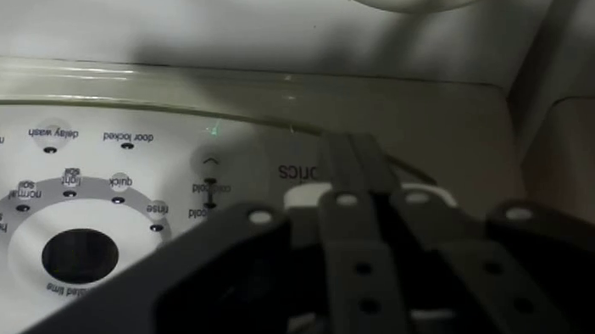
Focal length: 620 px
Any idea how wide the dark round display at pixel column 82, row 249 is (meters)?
0.035 meters
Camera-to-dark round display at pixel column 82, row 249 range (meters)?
0.289 meters
